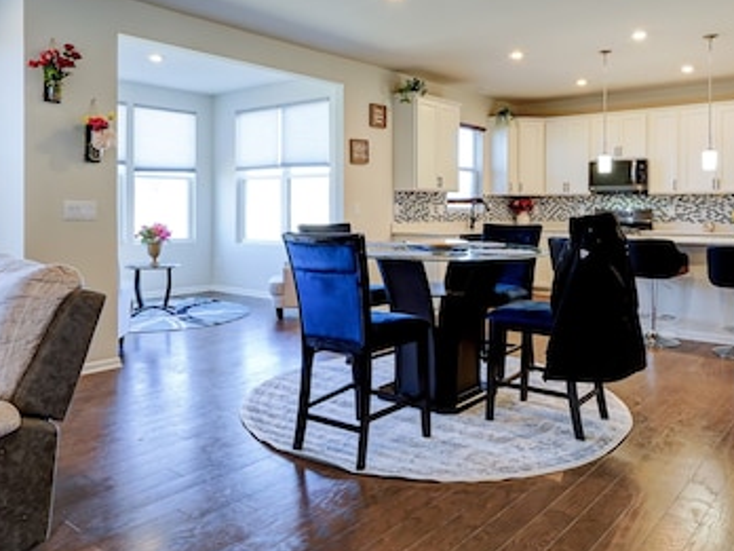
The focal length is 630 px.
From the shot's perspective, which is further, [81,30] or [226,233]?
[226,233]

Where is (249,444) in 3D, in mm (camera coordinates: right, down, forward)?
(-530, 771, 3076)

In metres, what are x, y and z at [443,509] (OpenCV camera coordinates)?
(0.29, 0.85, 2.39)

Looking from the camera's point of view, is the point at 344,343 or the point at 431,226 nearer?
the point at 344,343

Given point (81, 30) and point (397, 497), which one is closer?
point (397, 497)

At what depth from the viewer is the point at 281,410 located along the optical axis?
11.5 feet

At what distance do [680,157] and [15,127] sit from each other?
6.56m

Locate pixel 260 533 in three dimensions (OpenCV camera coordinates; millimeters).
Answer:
(-350, 860, 2266)

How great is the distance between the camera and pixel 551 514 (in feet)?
7.63

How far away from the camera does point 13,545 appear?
6.44 feet

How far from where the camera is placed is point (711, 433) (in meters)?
3.05

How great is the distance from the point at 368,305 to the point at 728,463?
170cm

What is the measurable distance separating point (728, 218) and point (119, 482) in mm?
6888

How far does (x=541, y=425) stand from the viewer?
3.17 meters

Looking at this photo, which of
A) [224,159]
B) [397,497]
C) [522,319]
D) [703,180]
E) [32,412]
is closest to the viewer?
[32,412]

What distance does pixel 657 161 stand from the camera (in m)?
7.21

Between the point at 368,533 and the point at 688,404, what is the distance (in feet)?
7.24

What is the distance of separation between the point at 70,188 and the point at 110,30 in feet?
3.76

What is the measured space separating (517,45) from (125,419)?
4378mm

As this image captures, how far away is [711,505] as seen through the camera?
2.35 metres

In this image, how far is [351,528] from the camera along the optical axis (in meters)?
2.28

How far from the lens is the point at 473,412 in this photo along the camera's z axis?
3.37 metres

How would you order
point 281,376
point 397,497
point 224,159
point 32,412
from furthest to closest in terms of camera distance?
point 224,159 → point 281,376 → point 397,497 → point 32,412
